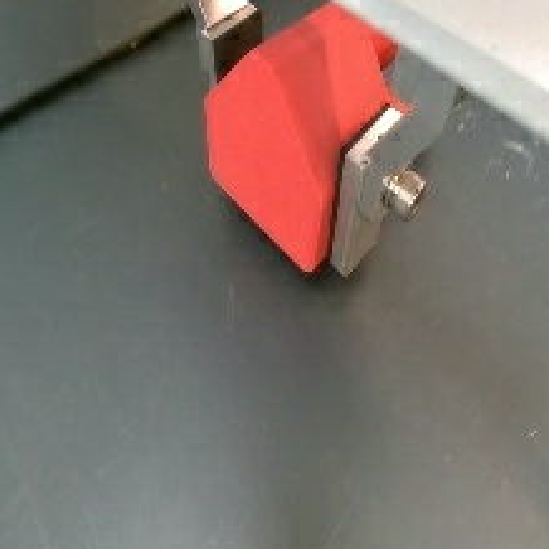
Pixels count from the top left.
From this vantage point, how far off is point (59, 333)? 5.3 in.
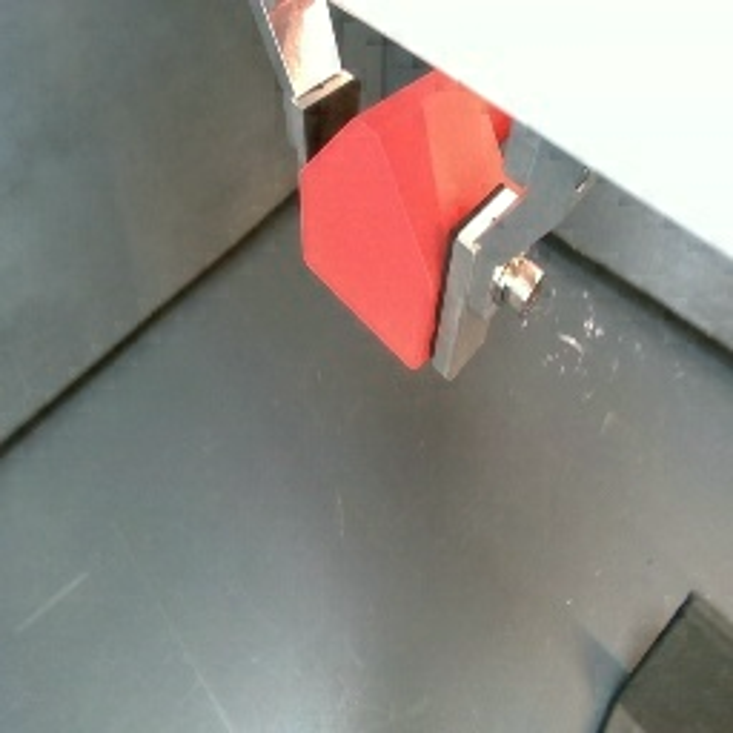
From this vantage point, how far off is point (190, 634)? 7.1 in.
